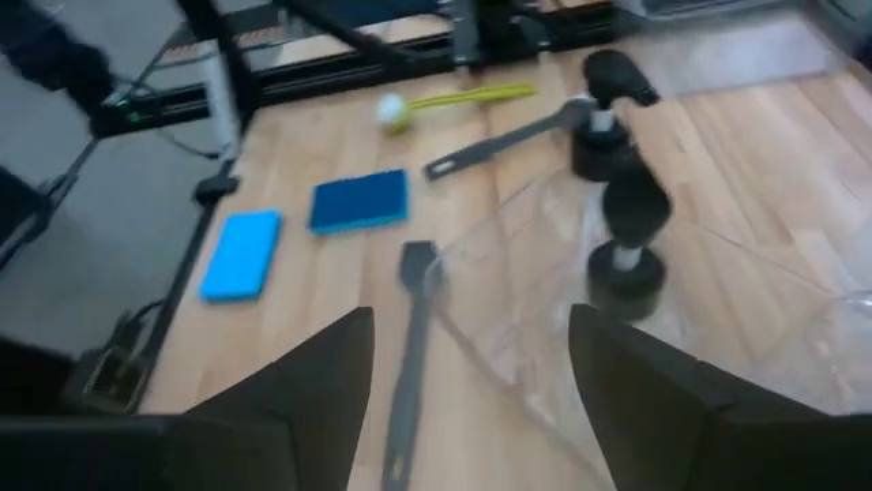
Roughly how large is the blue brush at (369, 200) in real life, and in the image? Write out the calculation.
Actual size ~ 10.6 cm
Edges: (311, 211), (408, 194)
Apparent size = sqrt((408 - 311)**2 + (211 - 194)**2) = 98 px
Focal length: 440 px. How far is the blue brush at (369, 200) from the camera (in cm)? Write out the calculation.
Distance = focal length * actual size / apparent size = 440 * 10.6 / 98 = 47.6 cm
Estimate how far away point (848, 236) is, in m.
0.348
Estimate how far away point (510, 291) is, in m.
0.382
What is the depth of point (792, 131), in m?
0.423
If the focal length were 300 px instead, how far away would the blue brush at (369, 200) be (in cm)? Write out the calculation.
Distance = focal length * actual size / apparent size = 300 * 10.6 / 98 = 32.4 cm
